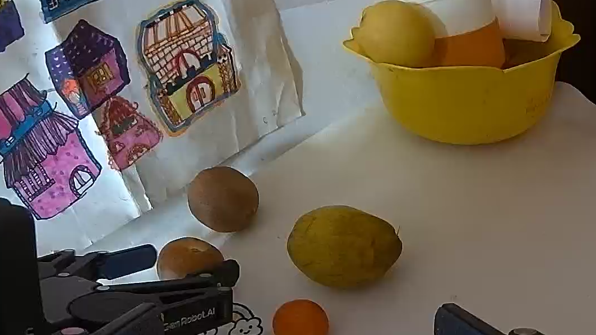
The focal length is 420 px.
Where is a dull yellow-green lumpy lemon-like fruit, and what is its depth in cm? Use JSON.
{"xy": [338, 246], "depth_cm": 25.4}
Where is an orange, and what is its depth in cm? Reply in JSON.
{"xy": [301, 322], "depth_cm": 24.4}
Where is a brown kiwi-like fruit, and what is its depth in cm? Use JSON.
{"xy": [223, 198], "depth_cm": 33.6}
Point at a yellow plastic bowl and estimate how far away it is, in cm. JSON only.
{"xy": [457, 104], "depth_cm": 30.5}
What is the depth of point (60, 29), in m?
0.25
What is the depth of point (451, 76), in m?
0.28
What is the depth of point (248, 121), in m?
0.39
